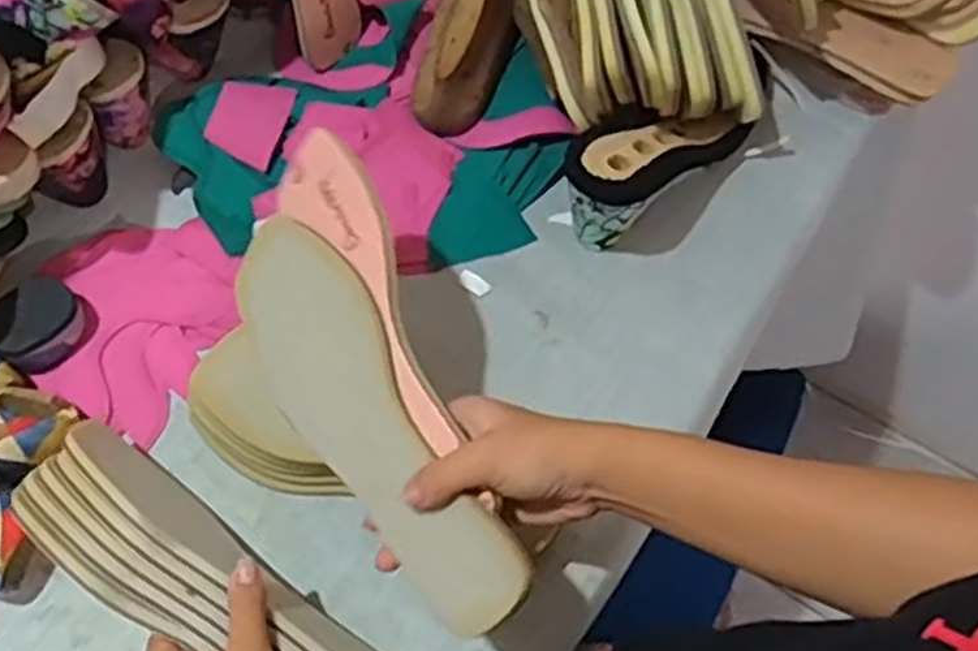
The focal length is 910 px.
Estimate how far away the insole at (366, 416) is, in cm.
48.5
